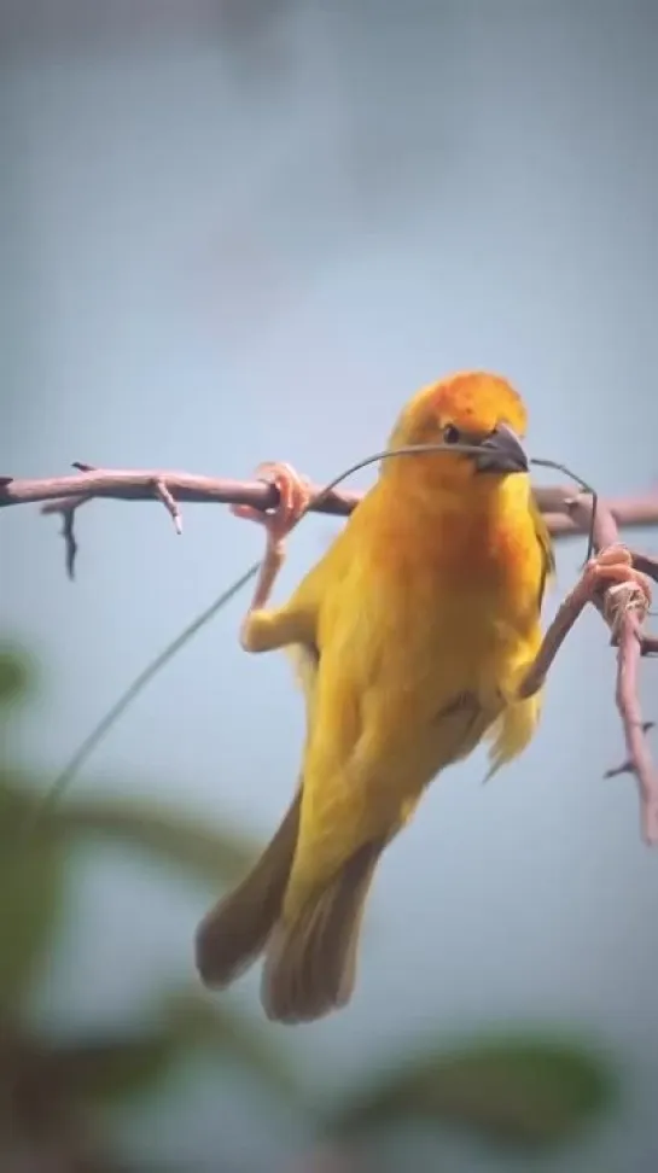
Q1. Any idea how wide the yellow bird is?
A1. 5.9 centimetres

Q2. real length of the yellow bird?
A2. 13.3 centimetres

